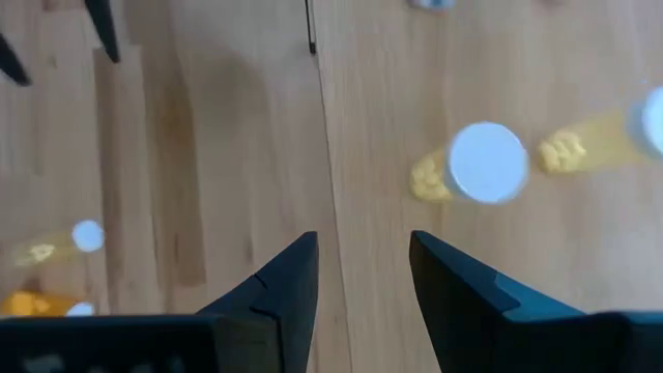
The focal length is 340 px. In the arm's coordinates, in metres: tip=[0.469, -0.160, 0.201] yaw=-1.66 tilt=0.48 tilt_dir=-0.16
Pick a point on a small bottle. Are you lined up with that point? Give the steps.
Small bottle: at (56, 245)
Where the gripper would land: (356, 238)
Offset right in the picture ≈ -0.254 m
Offset up in the picture ≈ -0.011 m
Picture right, in the arm's axes = (cos(yaw), sin(yaw)) = (cos(-1.66), sin(-1.66)) = (-0.089, -0.996)
Picture up, in the arm's axes = (-sin(yaw), cos(yaw)) = (0.996, -0.089)
Move = offset right × picture right + offset up × picture up = -0.254 × (-0.089, -0.996) + (-0.011) × (0.996, -0.089) = (0.012, 0.254) m
Goal = tip + move = (0.469, -0.160) + (0.012, 0.254) = (0.481, 0.094) m
Distance to move = √(0.012² + 0.254²) = 0.254 m
Lined up (within 0.02 m)? 0.254 ≥ 0.02, so no
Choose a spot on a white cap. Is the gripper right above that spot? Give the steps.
White cap: at (487, 160)
Where the gripper would land: (356, 238)
Offset right in the picture ≈ 0.036 m
Offset up in the picture ≈ 0.026 m
Picture right, in the arm's axes = (cos(yaw), sin(yaw)) = (cos(-1.66), sin(-1.66)) = (-0.089, -0.996)
Picture up, in the arm's axes = (-sin(yaw), cos(yaw)) = (0.996, -0.089)
Move = offset right × picture right + offset up × picture up = 0.036 × (-0.089, -0.996) + 0.026 × (0.996, -0.089) = (0.023, -0.038) m
Goal = tip + move = (0.469, -0.160) + (0.023, -0.038) = (0.492, -0.198) m
Distance to move = √(0.023² + (-0.038)²) = 0.044 m
Lined up (within 0.02 m)? 0.044 ≥ 0.02, so no
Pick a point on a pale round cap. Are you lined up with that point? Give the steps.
Pale round cap: at (84, 307)
Where the gripper would land: (356, 238)
Offset right in the picture ≈ -0.225 m
Offset up in the picture ≈ -0.063 m
Picture right, in the arm's axes = (cos(yaw), sin(yaw)) = (cos(-1.66), sin(-1.66)) = (-0.089, -0.996)
Picture up, in the arm's axes = (-sin(yaw), cos(yaw)) = (0.996, -0.089)
Move = offset right × picture right + offset up × picture up = -0.225 × (-0.089, -0.996) + (-0.063) × (0.996, -0.089) = (-0.043, 0.230) m
Goal = tip + move = (0.469, -0.160) + (-0.043, 0.230) = (0.426, 0.070) m
Distance to move = √((-0.043)² + 0.230²) = 0.234 m
Lined up (within 0.02 m)? 0.234 ≥ 0.02, so no
